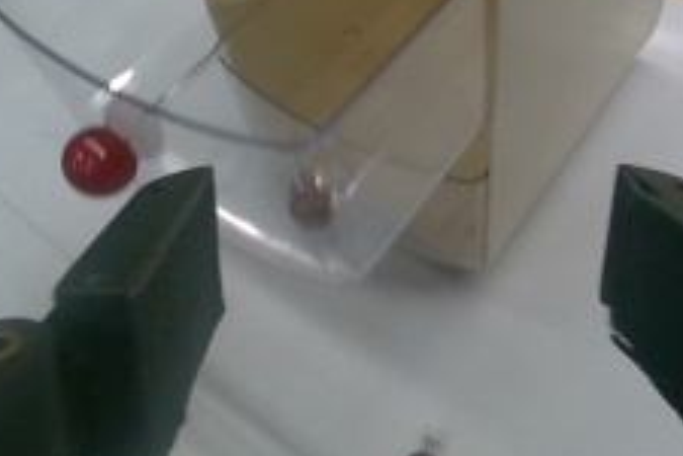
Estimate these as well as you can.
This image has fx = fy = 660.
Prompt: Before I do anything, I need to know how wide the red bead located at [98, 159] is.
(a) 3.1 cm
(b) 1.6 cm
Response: (b) 1.6 cm

